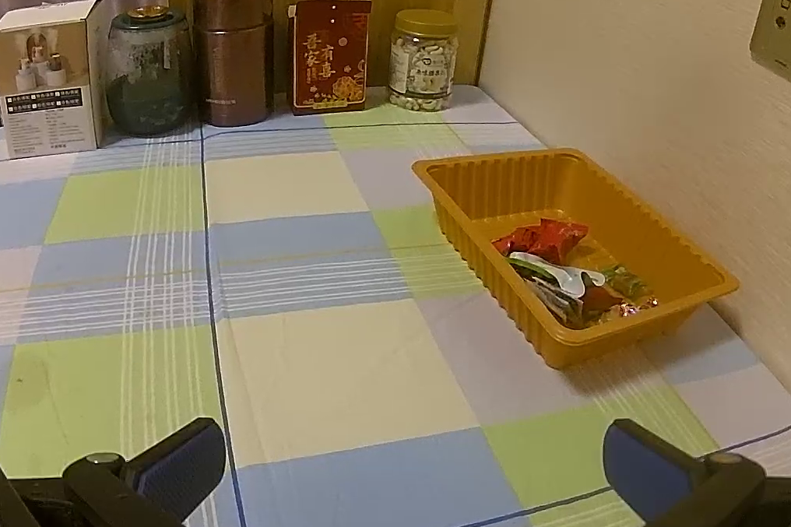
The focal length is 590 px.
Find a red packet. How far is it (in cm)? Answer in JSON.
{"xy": [328, 33], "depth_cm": 73.7}
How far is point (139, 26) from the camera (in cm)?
63.7
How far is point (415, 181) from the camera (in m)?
0.681
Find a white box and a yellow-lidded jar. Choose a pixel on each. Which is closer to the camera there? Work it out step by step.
White box: at (51, 47), depth ≈ 57.5 cm
Yellow-lidded jar: at (423, 37), depth ≈ 78.8 cm
Depths: 57.5 < 78.8
Answer: white box
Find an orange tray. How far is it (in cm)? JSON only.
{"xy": [484, 195], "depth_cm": 61.4}
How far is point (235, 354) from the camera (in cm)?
44.0
